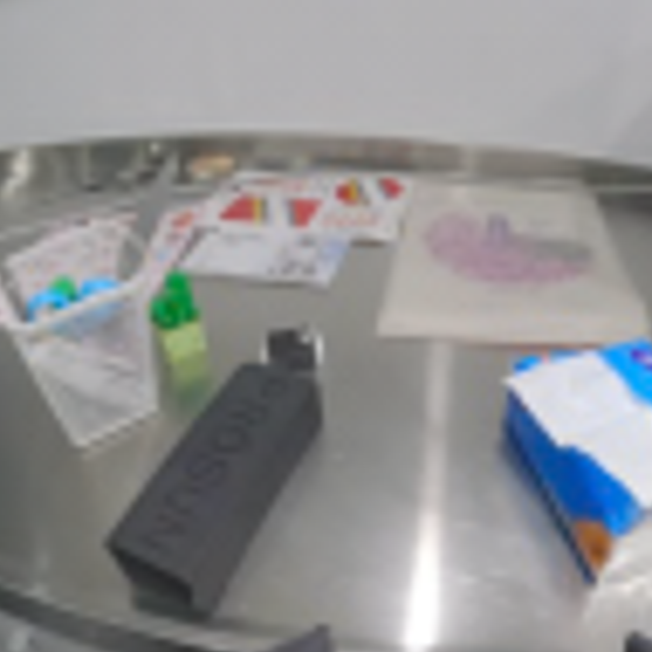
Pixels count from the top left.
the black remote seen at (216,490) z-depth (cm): 30.9
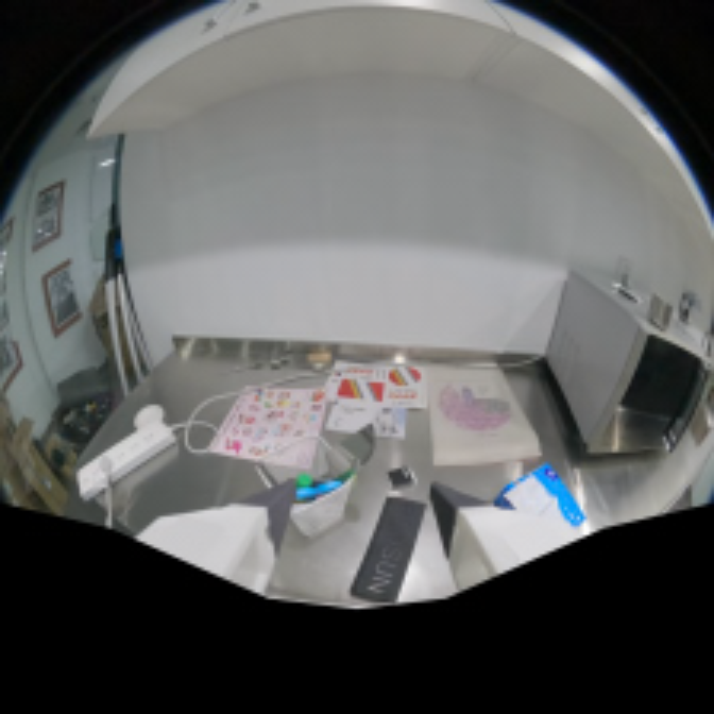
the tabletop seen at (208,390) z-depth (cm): 61.9
